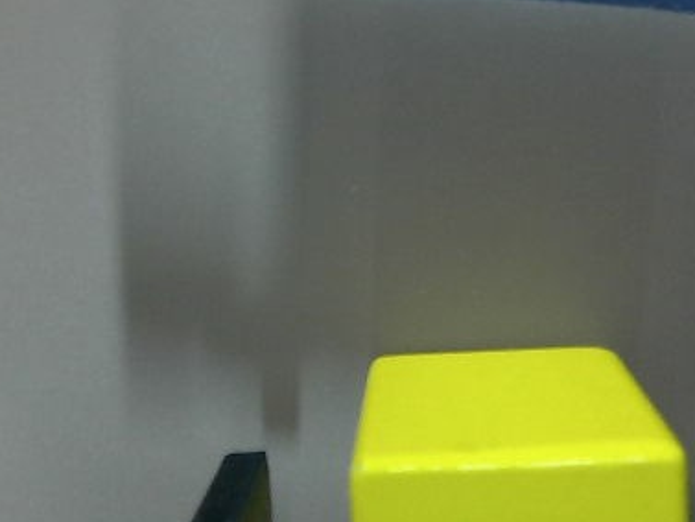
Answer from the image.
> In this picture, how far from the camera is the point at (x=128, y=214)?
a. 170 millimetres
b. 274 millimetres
a
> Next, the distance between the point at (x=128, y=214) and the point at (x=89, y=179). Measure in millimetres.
10 millimetres
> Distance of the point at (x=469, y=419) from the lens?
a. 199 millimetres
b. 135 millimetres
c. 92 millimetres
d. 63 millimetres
b
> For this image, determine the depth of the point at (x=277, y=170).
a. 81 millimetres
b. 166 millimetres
b
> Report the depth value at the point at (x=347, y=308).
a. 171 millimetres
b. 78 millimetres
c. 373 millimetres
a
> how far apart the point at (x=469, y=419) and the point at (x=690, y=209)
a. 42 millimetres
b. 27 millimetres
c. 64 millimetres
c
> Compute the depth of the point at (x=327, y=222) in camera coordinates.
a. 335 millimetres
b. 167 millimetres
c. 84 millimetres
b
